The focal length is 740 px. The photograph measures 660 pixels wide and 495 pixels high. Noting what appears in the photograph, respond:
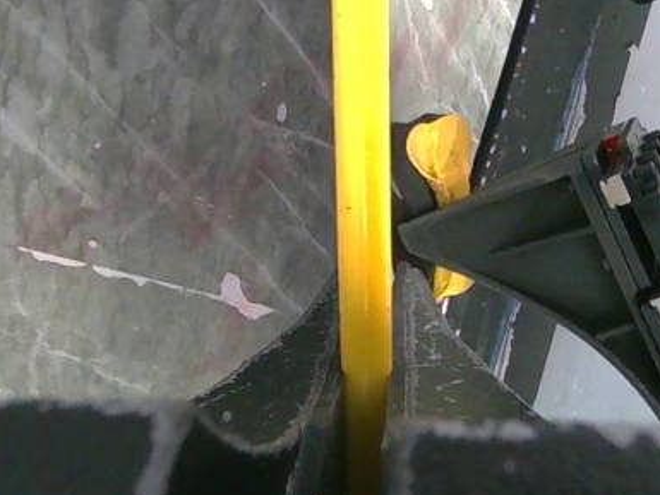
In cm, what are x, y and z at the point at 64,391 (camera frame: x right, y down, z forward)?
(-9.7, 5.2, 29.0)

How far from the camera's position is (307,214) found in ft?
1.140

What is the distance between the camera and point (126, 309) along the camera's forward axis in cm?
29.9

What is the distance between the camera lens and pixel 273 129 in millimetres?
326

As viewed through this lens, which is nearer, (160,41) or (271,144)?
(160,41)

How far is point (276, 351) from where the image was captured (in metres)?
0.100

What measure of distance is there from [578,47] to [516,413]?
1.426 feet

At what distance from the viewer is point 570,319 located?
0.843ft

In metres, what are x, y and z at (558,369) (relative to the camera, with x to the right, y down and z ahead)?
(0.159, 0.084, 0.506)

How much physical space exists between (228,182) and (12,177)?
85 millimetres

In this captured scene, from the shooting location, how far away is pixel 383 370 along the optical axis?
0.092 m

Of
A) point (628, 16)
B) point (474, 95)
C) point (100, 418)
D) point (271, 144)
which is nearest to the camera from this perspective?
point (100, 418)

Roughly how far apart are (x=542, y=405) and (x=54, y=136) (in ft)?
1.201

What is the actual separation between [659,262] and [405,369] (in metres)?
0.161

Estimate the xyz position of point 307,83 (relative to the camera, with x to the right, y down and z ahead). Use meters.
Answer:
(-0.009, -0.074, 0.333)

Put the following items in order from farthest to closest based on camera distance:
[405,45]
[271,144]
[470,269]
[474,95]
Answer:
[474,95]
[405,45]
[271,144]
[470,269]

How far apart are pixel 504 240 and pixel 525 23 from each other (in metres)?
0.214

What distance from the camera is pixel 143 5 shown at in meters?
0.279

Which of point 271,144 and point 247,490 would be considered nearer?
point 247,490

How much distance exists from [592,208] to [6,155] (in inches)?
7.75

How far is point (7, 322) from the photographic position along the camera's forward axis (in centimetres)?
27.3

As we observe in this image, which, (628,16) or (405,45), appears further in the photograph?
(628,16)

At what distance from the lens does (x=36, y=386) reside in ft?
0.932
